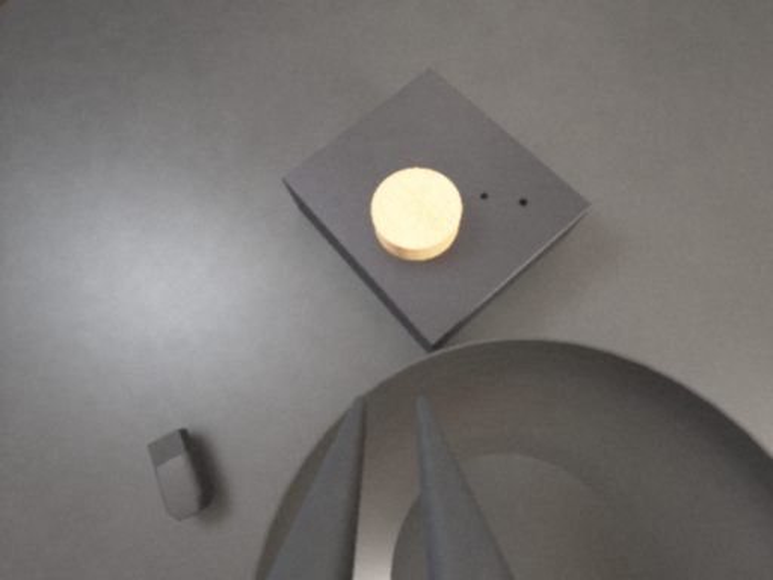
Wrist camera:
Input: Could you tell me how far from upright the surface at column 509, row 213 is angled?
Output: 90°
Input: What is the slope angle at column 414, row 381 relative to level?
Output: 61°
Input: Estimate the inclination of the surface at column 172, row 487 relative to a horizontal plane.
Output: 0°
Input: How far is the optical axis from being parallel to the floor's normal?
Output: 18°
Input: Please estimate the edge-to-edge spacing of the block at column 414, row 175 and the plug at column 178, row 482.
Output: 12.2 centimetres
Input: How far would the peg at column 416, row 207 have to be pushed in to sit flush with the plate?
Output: 1.5 centimetres
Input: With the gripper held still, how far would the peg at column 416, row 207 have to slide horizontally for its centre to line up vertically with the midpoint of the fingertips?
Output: 9.5 centimetres
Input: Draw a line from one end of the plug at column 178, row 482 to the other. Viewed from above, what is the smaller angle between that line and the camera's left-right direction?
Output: 63°
